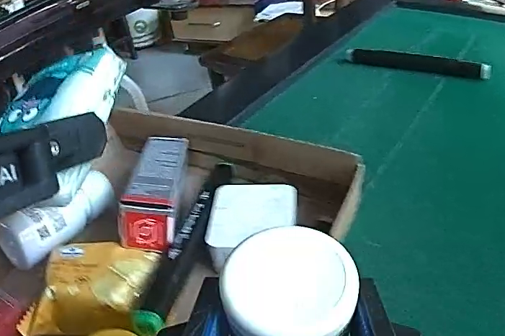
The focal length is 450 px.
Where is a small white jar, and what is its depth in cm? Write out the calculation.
Position in the image: (288, 307)
Opposite edges: (229, 328), (359, 295)
Apparent span = sqrt((359 - 229)**2 + (328 - 295)**2) = 134 px
Actual span ~ 3.2 cm
Distance = focal length * actual span / apparent span = 450 * 3.2 / 134 = 10.7 cm
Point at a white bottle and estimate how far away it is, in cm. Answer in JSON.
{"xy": [47, 220], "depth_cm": 22.4}
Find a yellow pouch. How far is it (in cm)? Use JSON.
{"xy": [99, 283], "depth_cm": 19.5}
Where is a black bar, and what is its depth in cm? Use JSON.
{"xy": [416, 63], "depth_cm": 41.8}
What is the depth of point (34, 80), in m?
0.18
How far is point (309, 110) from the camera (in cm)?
38.1
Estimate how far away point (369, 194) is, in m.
0.28
